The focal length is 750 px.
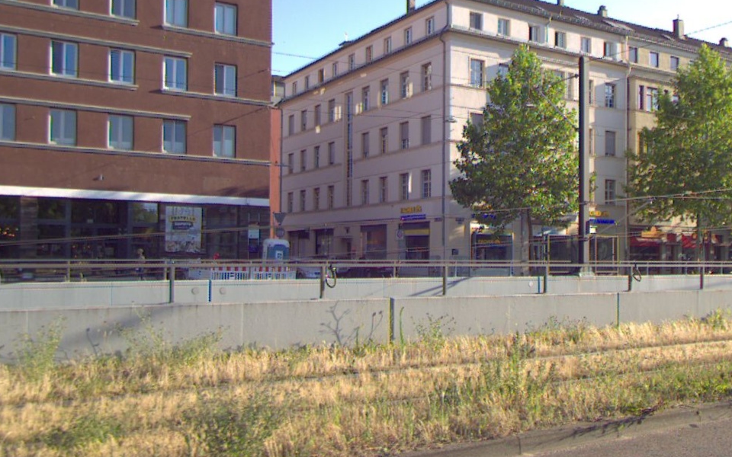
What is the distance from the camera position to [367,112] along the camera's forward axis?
55.6 m

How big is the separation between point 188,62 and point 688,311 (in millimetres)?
31031

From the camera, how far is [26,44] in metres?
35.3

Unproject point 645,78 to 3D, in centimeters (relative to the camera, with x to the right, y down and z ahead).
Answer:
(2083, -1073, 5500)

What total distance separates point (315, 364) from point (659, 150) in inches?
1655

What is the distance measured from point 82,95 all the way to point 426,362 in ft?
106

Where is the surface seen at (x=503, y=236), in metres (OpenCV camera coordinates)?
(9.17, 0.49, 49.41)

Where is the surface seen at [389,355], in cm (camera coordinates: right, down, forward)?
(29, 148, 906)

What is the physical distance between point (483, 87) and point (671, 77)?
1250 cm

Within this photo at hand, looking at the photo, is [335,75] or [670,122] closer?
[670,122]

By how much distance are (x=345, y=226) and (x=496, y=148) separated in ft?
63.8

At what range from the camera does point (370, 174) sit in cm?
5530

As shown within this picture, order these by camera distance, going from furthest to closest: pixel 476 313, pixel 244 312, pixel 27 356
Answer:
pixel 476 313
pixel 244 312
pixel 27 356

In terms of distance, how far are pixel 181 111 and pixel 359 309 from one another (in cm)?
3071

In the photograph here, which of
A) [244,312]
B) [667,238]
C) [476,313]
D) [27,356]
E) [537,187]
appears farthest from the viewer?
[667,238]

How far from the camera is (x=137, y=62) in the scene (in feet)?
123

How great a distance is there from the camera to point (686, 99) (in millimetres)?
47537

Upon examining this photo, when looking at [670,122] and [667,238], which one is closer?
[670,122]

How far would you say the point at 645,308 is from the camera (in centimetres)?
1307

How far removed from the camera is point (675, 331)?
37.6ft

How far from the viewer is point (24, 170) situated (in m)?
35.1

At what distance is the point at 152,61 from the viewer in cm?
3800

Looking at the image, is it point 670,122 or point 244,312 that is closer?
point 244,312
